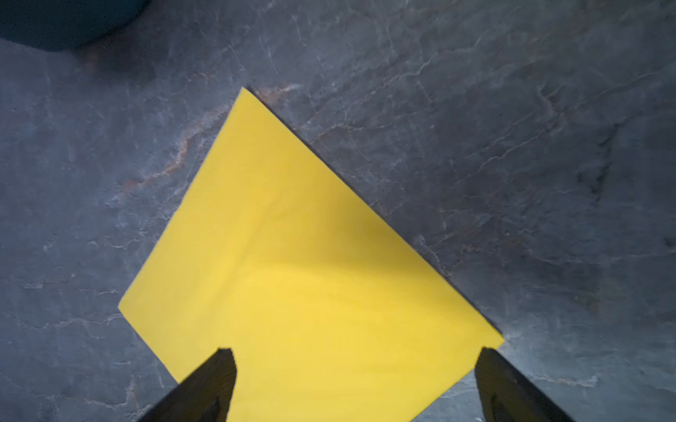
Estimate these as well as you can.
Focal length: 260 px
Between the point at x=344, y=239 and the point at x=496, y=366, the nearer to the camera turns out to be the point at x=496, y=366.
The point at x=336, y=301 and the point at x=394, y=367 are 49 millimeters apart.
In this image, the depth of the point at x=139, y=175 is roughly 216 millimeters.
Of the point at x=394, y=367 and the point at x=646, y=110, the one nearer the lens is the point at x=646, y=110.
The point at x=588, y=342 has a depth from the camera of 118 millimeters.
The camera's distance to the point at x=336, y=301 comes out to 162 millimeters.
